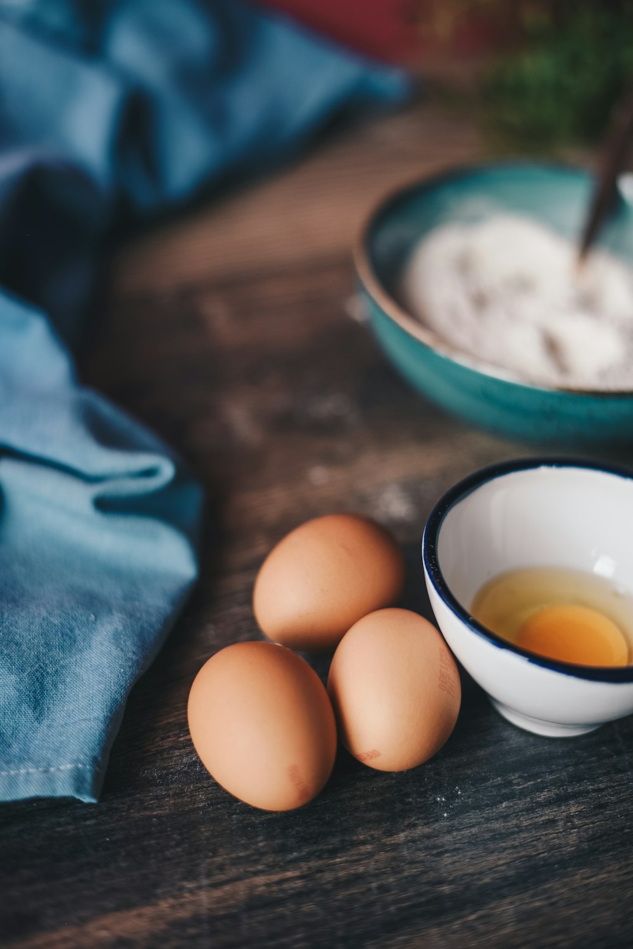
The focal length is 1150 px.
* **the brown egg at pixel x=263, y=724 width across:** 0.043 m
* **the bowl foot base at pixel x=540, y=724 observed depth:** 0.379 m
